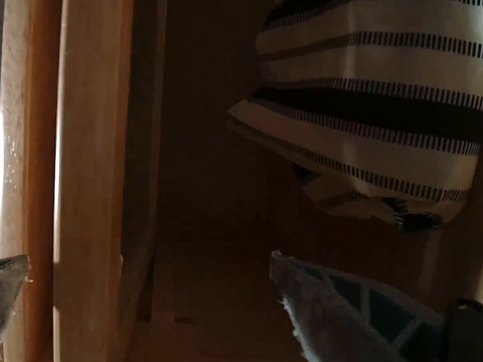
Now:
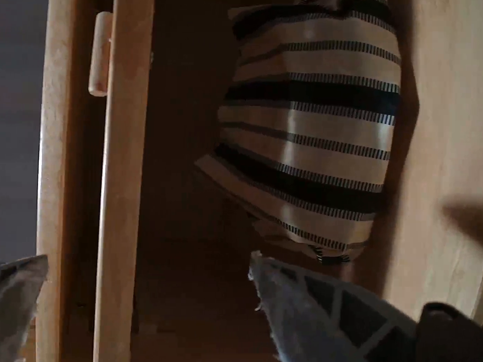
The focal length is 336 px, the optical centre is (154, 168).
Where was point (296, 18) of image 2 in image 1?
out of view
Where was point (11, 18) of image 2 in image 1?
hidden
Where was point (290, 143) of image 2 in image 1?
[352, 47]
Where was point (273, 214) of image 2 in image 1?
[332, 156]
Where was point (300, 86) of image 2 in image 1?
out of view
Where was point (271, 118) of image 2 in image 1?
[324, 27]
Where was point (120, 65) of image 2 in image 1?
out of view
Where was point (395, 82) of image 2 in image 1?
out of view
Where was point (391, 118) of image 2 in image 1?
out of view
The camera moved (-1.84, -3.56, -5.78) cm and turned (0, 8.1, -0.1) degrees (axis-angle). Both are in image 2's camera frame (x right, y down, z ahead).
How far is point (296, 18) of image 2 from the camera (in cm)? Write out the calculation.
Match in image 1: out of view, so can't triangulate
Depth by eye: about 20.4 cm
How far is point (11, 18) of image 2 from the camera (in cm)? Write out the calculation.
Match in image 1: hidden, so can't triangulate
Depth by eye: about 92.0 cm
